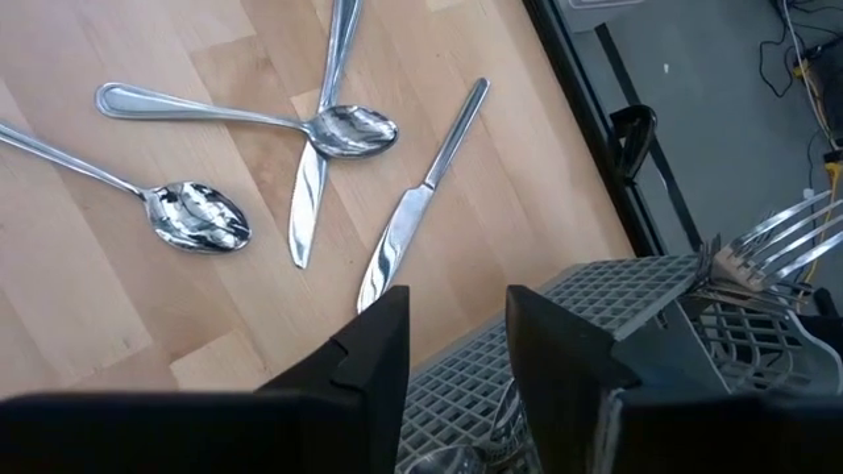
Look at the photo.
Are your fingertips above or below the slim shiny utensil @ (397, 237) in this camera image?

Below

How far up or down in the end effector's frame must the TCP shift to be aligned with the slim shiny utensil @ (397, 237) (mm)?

Down by 57 mm

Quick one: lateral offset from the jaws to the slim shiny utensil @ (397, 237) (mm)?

Left by 27 mm

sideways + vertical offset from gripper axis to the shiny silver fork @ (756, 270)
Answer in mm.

Right by 164 mm, then down by 40 mm

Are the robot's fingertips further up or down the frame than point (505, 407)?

Up

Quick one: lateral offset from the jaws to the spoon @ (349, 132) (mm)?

Left by 58 mm

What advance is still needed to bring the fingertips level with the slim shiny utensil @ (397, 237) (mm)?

197 mm

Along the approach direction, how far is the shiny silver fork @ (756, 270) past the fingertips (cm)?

10.4 cm

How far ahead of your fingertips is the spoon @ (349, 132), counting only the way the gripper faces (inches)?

7.7 in

